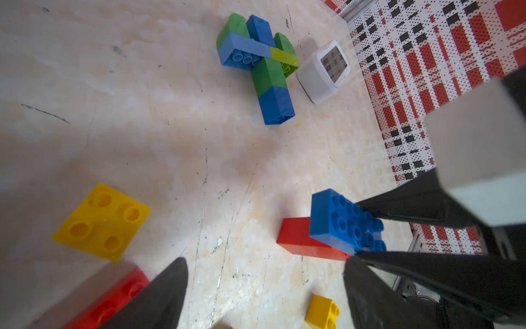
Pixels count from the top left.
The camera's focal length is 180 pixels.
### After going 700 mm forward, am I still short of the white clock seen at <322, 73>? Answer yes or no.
No.

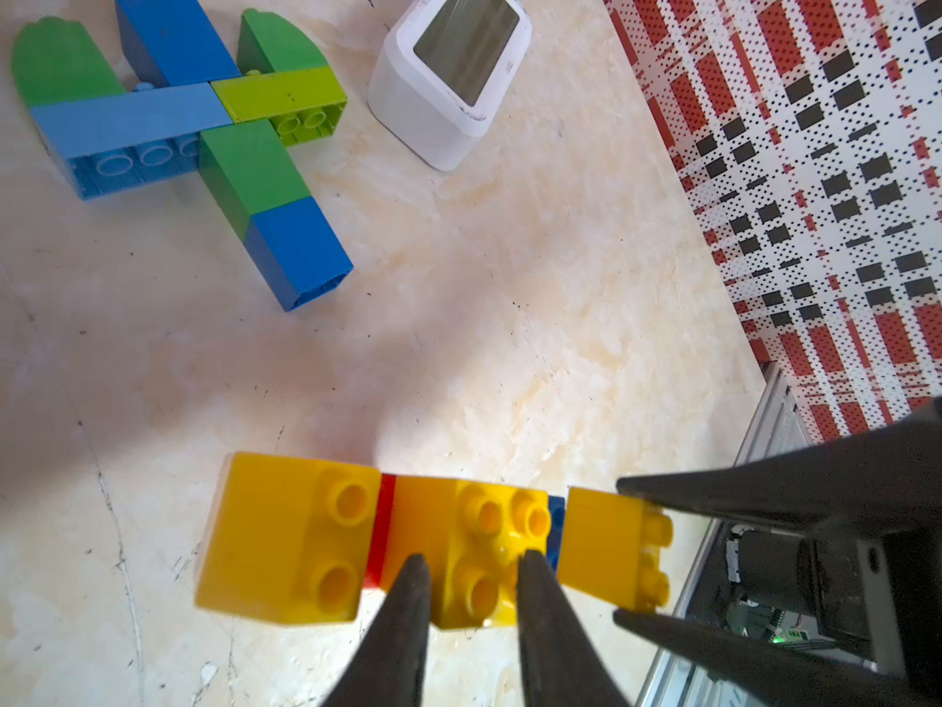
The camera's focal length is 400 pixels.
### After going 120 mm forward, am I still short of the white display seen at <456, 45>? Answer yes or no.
Yes.

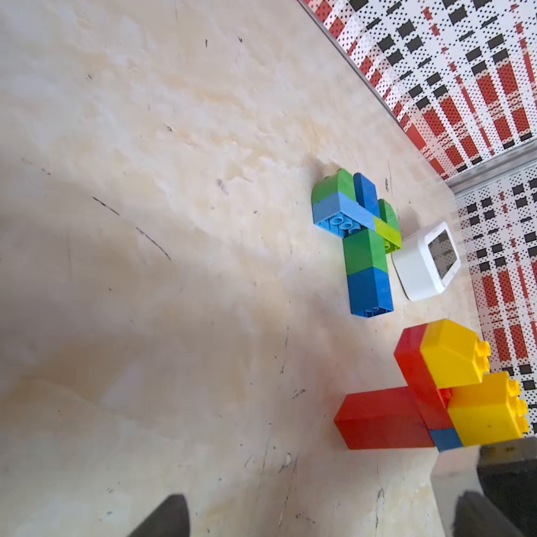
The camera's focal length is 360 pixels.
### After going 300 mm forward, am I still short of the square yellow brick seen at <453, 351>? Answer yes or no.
No.

